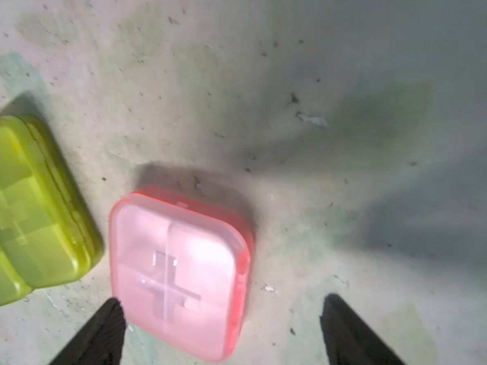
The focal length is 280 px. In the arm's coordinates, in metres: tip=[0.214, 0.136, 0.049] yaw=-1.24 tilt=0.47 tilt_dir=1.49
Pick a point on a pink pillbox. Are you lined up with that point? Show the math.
Pink pillbox: pixel (178, 269)
Going straight down, the gripper lands at: (238, 265)
Error right in the picture ~ -0.029 m
Error up in the picture ~ -0.009 m
Picture right, in the arm's axes = (cos(yaw), sin(yaw)) = (cos(-1.24), sin(-1.24)) = (0.325, -0.946)
Picture up, in the arm's axes = (-sin(yaw), cos(yaw)) = (0.946, 0.325)
Move = error right * picture right + error up * picture up = -0.029 * (0.325, -0.946) + (-0.009) * (0.946, 0.325) = (-0.018, 0.025) m
New position = tip + move = (0.214, 0.136) + (-0.018, 0.025) = (0.196, 0.161) m
Distance to move = sqrt((-0.018)**2 + 0.025**2) = 0.031 m
Lined up (within 0.02 m)? 0.031 >= 0.02, so no
